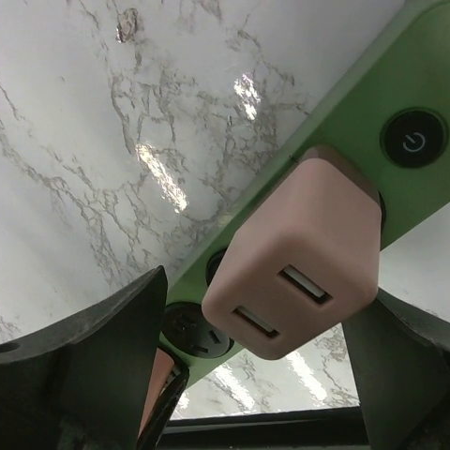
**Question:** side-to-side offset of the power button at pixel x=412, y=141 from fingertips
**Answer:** right by 4.6 centimetres

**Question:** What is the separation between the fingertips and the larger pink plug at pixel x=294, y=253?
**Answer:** around 7.7 centimetres

